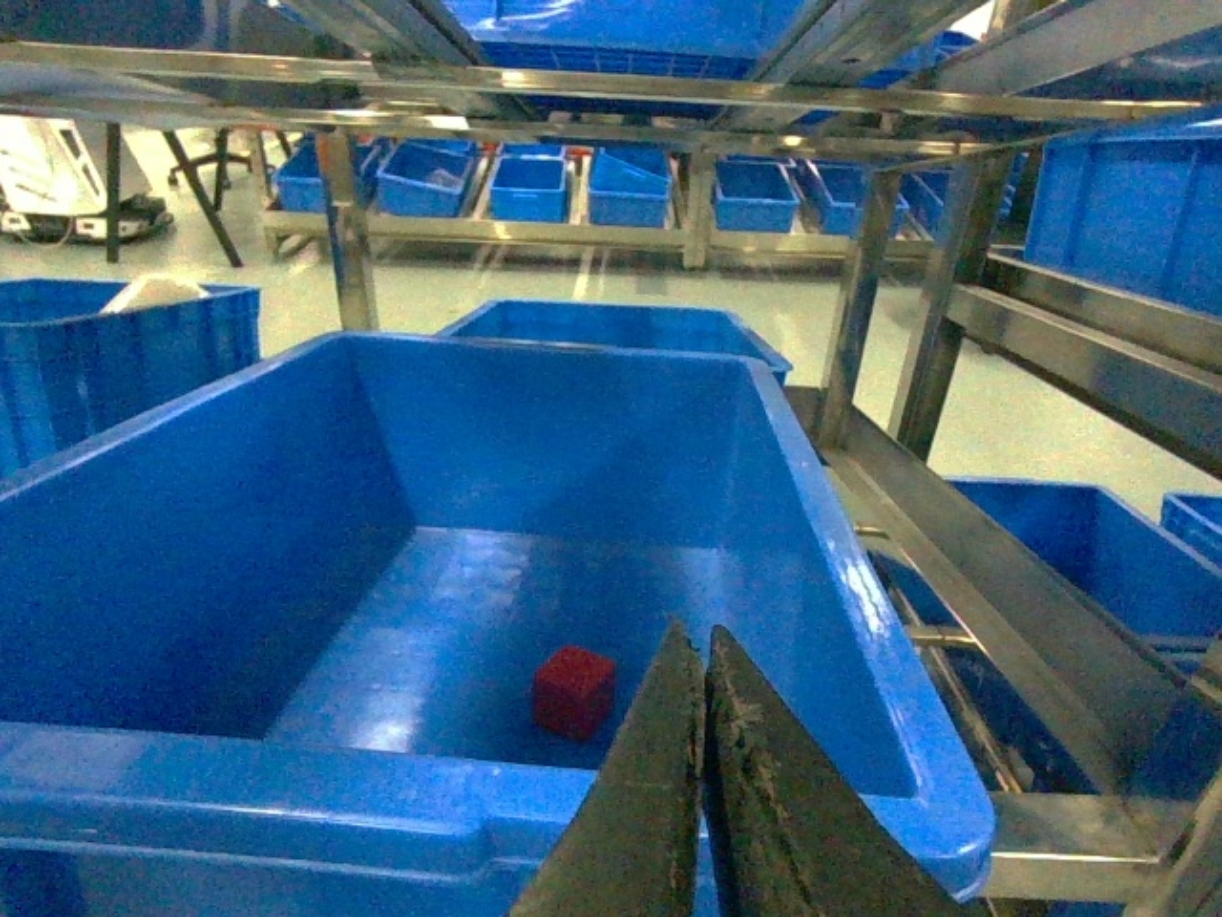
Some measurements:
Which of these is closer to the viewer: the plain red magnetic block or the blue crate at (83, 371)?
A) the plain red magnetic block B) the blue crate
A
Judging by the image, how wide do you think the plain red magnetic block is?
A) 107 mm B) 49 mm C) 515 mm D) 235 mm
B
distance from the plain red magnetic block at (575, 682) to the blue crate at (83, 371)?
A) 580 mm B) 1138 mm
A
